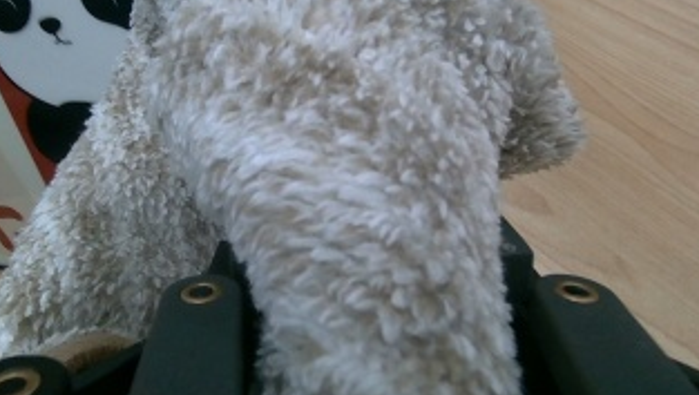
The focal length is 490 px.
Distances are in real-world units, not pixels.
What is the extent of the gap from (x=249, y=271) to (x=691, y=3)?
0.271 meters

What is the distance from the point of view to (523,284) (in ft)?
0.268

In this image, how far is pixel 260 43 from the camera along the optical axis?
0.269ft

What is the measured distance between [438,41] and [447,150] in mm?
22

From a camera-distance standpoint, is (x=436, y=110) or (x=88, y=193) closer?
(x=436, y=110)

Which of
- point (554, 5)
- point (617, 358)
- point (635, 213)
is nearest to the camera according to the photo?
point (617, 358)

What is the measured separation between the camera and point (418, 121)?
77 millimetres

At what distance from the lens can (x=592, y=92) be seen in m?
0.227

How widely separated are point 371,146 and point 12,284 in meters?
0.087

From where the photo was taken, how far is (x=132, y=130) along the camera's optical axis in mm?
116

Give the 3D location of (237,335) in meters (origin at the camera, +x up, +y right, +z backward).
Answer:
(-0.019, -0.015, -0.065)

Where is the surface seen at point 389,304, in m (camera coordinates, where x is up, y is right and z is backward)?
(-0.014, 0.005, -0.065)

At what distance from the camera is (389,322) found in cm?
6.5

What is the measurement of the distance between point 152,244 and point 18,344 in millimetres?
32

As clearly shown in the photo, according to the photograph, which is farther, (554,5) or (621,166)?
(554,5)

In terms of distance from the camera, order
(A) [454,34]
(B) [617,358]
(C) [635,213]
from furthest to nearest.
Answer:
(C) [635,213]
(A) [454,34]
(B) [617,358]

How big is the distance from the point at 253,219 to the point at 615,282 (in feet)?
0.514

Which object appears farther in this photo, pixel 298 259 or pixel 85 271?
pixel 85 271

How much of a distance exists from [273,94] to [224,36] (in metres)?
0.015

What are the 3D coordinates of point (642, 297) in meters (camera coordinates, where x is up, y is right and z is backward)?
(-0.035, 0.103, -0.177)

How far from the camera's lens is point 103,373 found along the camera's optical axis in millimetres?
66

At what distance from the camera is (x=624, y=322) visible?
0.069 m

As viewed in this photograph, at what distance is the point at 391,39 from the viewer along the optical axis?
0.083 m
